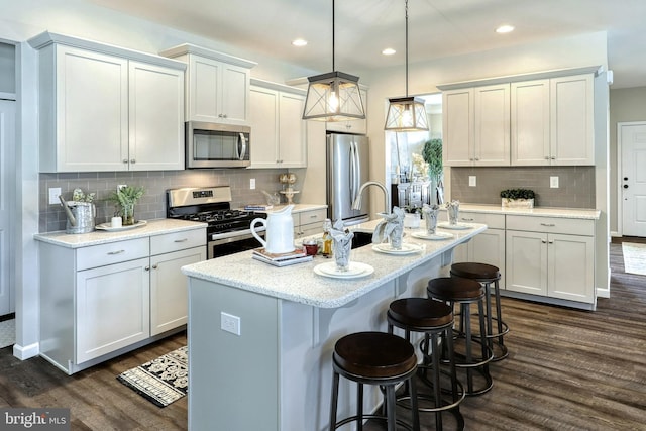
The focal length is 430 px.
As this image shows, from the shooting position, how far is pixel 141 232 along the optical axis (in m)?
3.21

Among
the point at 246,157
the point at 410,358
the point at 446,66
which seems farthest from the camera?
the point at 446,66

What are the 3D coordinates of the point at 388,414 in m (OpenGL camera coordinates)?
(0.26, -0.79, -1.69)

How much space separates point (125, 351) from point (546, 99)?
181 inches

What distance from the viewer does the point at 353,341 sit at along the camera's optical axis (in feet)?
6.23

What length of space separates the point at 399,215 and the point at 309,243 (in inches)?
21.2

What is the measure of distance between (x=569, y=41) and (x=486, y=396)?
3788mm

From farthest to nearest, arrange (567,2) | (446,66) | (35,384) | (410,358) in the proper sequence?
(446,66)
(567,2)
(35,384)
(410,358)

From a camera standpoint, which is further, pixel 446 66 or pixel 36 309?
pixel 446 66

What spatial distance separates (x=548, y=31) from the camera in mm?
4246

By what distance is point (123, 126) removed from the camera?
3389mm

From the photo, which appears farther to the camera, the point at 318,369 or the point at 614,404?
the point at 614,404

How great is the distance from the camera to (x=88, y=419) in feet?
7.84

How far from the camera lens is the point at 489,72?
16.3ft

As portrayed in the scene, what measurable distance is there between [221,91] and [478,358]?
321 cm

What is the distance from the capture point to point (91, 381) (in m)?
2.84

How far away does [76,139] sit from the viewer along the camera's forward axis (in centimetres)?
312

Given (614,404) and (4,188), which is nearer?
(614,404)

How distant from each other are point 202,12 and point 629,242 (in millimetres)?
7827

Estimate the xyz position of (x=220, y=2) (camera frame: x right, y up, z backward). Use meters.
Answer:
(-0.82, 1.70, -3.41)

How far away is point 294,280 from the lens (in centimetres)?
188

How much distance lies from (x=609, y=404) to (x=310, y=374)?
1.89 meters

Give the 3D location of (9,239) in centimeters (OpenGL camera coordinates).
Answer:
(-302, -23, -411)
